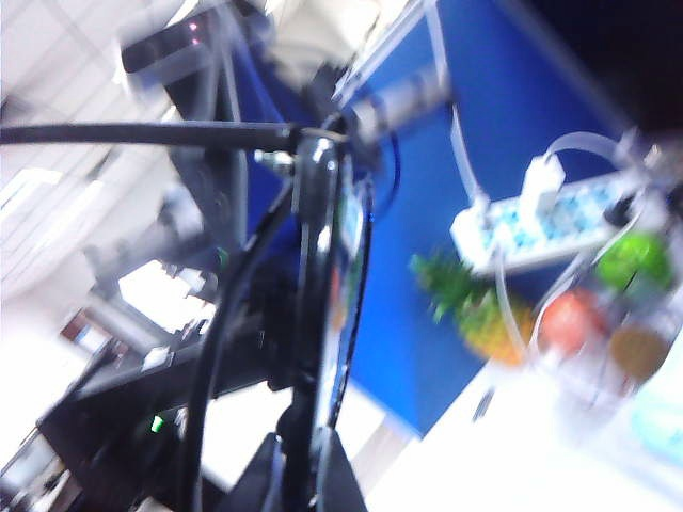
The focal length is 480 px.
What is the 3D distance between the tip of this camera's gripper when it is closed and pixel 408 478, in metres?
0.711

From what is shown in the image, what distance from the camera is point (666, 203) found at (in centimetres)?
66.3

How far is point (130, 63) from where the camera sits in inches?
8.42

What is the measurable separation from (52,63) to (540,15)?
3.768 metres

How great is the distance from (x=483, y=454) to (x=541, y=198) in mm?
352

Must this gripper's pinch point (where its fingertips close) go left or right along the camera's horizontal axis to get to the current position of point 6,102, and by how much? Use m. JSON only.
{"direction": "left", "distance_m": 2.275}

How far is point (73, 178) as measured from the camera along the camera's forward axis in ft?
14.997

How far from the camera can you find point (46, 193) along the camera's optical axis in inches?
177.41

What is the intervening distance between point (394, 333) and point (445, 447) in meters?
0.181

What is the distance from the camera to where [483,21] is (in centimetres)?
71.3

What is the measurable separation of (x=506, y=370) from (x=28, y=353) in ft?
17.074

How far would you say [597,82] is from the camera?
19.84 inches

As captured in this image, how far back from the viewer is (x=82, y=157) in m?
4.403

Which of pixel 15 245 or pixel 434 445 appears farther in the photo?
pixel 15 245

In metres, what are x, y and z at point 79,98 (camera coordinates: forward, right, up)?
(3.891, -2.139, 1.243)

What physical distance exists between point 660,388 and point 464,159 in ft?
1.279

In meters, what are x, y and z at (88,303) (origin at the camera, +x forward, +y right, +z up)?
(4.729, -2.516, -0.476)

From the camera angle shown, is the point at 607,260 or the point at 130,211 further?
the point at 130,211

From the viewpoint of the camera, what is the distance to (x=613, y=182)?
694 mm

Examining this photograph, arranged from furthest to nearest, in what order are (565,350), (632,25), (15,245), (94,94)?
(15,245)
(94,94)
(565,350)
(632,25)

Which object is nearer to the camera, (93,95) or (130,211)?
(93,95)

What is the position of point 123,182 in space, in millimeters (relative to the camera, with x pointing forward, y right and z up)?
(4737, -2180, 695)

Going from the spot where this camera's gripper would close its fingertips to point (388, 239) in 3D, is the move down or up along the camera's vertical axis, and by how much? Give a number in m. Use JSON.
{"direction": "up", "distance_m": 0.059}

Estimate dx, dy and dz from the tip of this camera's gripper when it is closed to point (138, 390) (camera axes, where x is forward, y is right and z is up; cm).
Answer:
(29.0, -15.7, -7.1)

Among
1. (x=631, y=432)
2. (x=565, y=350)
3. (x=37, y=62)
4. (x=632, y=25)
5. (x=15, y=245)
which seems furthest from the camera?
(x=15, y=245)

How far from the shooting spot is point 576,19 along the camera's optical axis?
0.454 meters

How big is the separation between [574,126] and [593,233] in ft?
0.653
